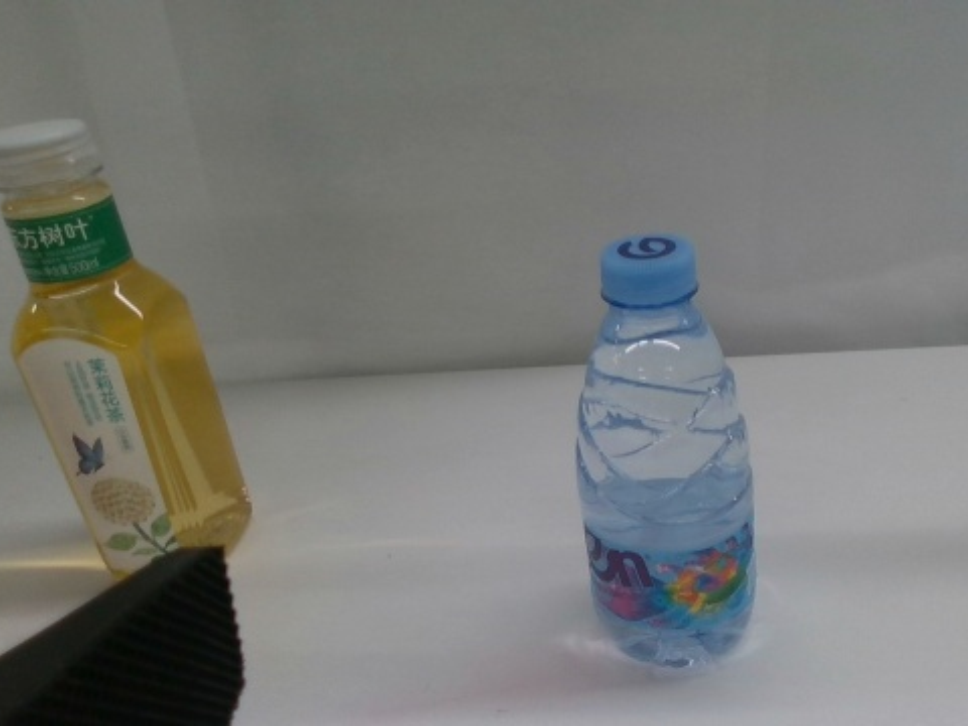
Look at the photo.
**Question:** So how far away from us is the bottle located at [664, 460] in this picture (centimeters)? Reply in plain English.
**Answer:** Estimated at 30.6cm.

**Question:** Let's figure out how wide the bottle located at [664, 460] is. Measure in centimeters. Reply in plain English.
**Answer:** 6.0cm, roughly.

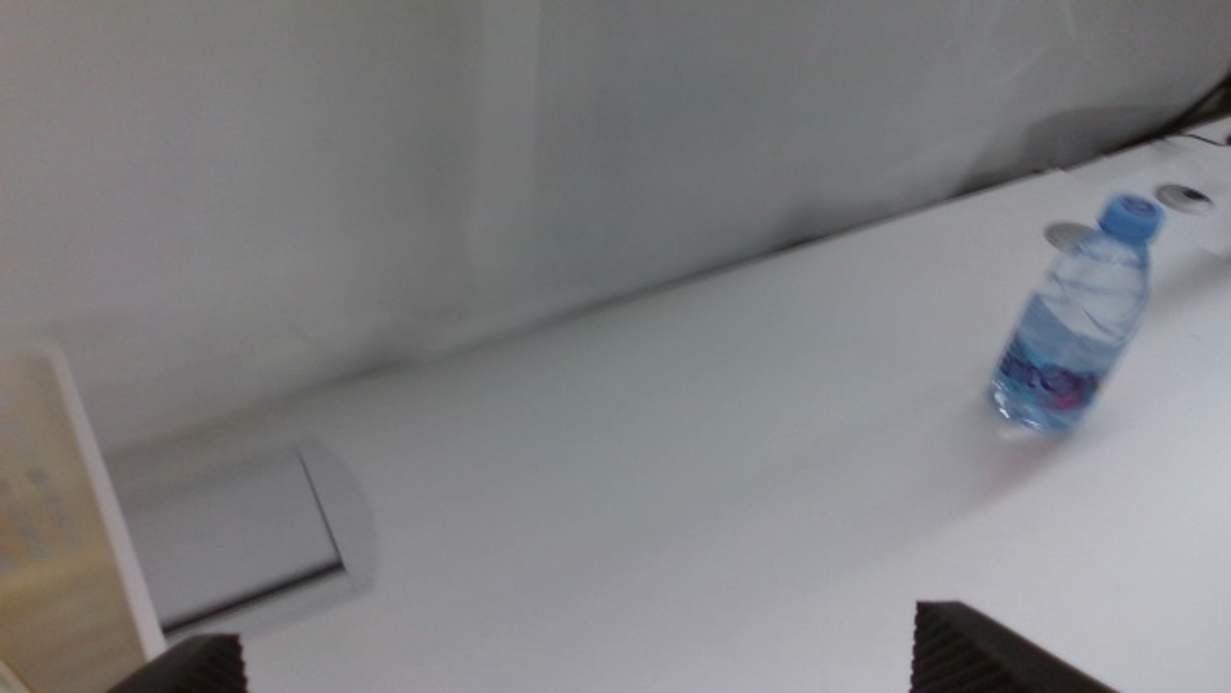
**Question:** So how far away from us is the bottle in this picture (centimeters)? Reply in plain English.
**Answer:** Estimated at 52.1cm.

